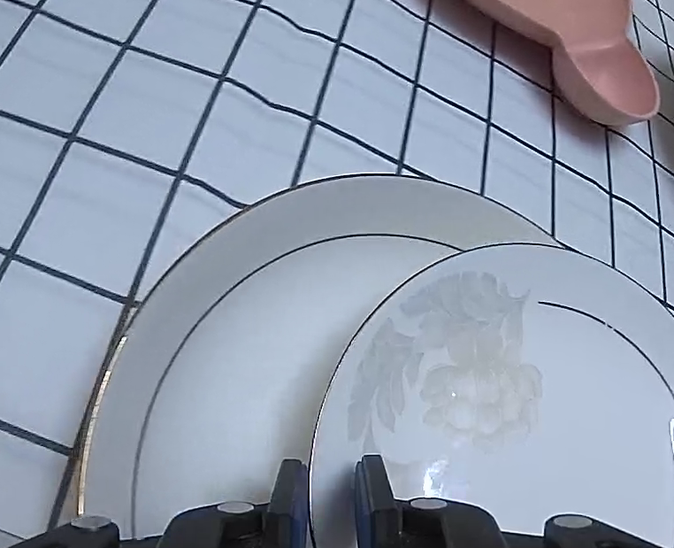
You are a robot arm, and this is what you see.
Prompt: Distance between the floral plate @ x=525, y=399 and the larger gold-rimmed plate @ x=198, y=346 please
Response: About 96 mm

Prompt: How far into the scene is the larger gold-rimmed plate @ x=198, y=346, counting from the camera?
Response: About 166 mm

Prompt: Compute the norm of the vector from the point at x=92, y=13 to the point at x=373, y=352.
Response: About 162 mm

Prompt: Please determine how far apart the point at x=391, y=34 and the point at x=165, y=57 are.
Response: About 107 mm

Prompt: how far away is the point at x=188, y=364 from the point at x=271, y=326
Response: About 27 mm

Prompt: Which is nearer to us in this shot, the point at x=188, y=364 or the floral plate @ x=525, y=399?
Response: The point at x=188, y=364

